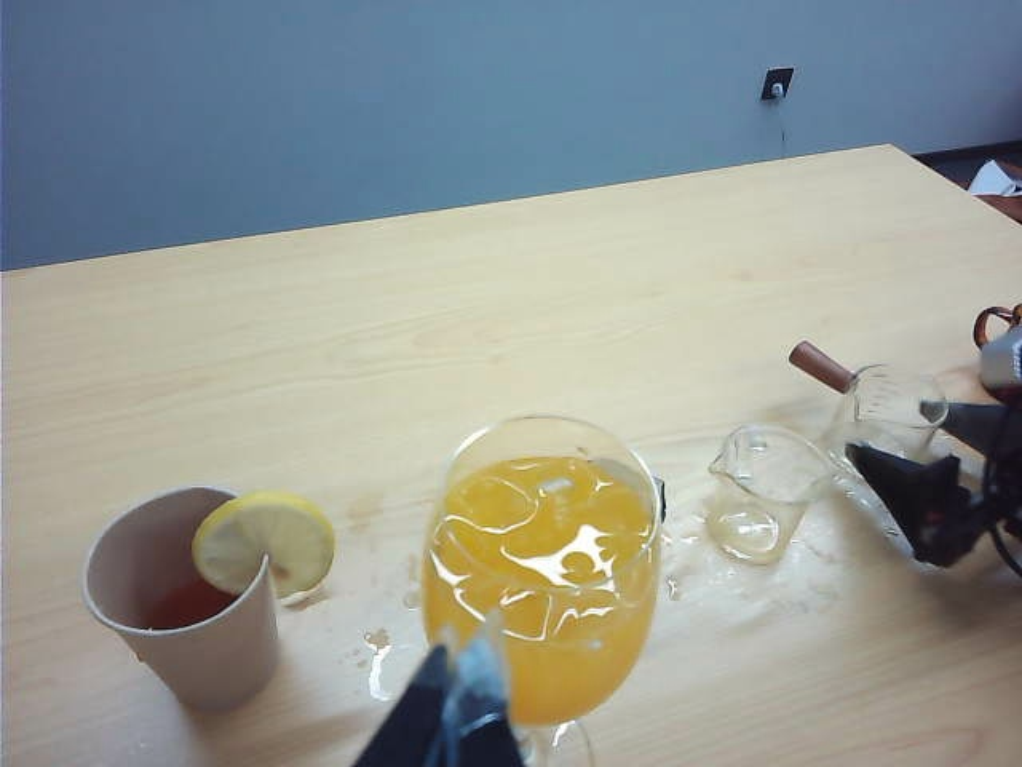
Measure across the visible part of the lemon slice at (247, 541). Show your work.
Actual size ~ 5.7 cm
Opposite edges: (194, 538), (332, 547)
Size in pixels = sqrt((332 - 194)**2 + (547 - 538)**2) = 138 px
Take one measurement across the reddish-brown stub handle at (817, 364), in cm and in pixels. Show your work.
Actual size ~ 4.5 cm
Opposite edges: (794, 349), (850, 386)
Size in pixels = sqrt((850 - 794)**2 + (386 - 349)**2) = 67 px
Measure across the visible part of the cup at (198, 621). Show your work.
Actual size ~ 10.7 cm
Opposite edges: (137, 507), (242, 703)
Size in pixels = sqrt((242 - 137)**2 + (703 - 507)**2) = 222 px
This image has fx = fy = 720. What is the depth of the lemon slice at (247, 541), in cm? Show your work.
Depth = focal length * actual size / size in pixels = 720 * 5.7 / 138 = 29.7 cm
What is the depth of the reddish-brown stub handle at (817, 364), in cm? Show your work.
Depth = focal length * actual size / size in pixels = 720 * 4.5 / 67 = 48.4 cm
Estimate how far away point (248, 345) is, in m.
0.55
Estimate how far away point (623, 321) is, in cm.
60.2
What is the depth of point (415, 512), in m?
0.45
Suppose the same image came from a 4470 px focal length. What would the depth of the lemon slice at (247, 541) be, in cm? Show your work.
Depth = focal length * actual size / size in pixels = 4470 * 5.7 / 138 = 184.6 cm
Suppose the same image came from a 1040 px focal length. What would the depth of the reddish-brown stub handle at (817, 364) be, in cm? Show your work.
Depth = focal length * actual size / size in pixels = 1040 * 4.5 / 67 = 69.9 cm
